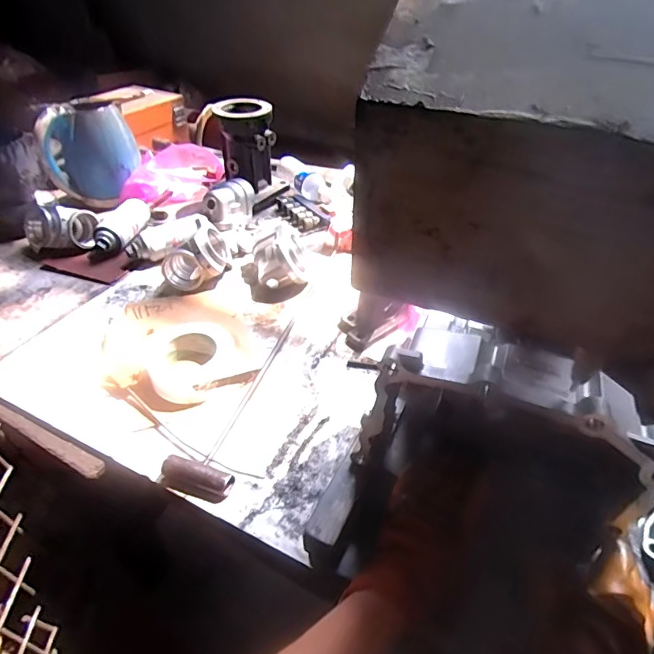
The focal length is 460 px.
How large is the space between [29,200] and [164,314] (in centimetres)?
36.7

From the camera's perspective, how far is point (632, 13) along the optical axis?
0.625 ft

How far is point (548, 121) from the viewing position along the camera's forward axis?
17.7 cm

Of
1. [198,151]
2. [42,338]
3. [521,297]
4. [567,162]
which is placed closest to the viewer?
[567,162]

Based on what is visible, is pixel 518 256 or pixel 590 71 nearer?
pixel 590 71

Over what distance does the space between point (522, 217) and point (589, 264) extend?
0.129 feet

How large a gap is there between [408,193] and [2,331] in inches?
28.74

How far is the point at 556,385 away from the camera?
374 mm

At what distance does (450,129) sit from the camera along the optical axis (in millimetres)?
192

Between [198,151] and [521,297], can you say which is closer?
[521,297]

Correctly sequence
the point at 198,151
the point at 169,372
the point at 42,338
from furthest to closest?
the point at 198,151 > the point at 42,338 > the point at 169,372

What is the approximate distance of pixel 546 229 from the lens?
8.20 inches

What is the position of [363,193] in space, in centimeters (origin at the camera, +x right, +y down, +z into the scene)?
(1.8, -6.7, 23.1)

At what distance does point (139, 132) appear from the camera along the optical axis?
1.201m

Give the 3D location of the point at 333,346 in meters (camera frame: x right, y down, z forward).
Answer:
(0.010, 0.030, 0.724)

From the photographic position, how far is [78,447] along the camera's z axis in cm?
58.0

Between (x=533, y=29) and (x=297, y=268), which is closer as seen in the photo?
(x=533, y=29)

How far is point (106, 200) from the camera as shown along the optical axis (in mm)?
1051

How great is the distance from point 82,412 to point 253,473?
0.338 metres

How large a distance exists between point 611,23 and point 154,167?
1068 millimetres

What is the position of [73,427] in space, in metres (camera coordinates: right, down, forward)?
(-0.394, 0.156, 0.718)

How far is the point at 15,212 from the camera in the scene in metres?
0.904

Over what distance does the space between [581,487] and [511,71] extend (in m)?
0.377
